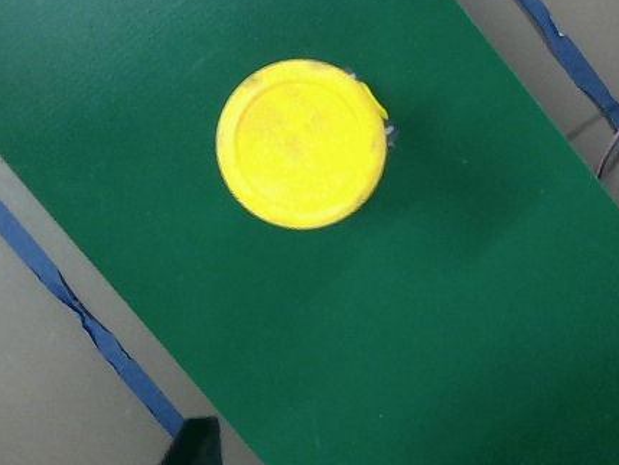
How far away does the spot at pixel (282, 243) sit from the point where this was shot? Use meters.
About 0.228 m

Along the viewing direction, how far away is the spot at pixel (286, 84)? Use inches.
About 6.7 in

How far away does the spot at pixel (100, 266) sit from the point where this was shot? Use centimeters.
About 23.0 cm

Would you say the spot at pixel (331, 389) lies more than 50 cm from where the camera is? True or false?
False

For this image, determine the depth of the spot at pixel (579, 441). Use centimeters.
About 23.0 cm

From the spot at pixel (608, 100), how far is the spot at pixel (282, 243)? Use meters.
About 0.160 m

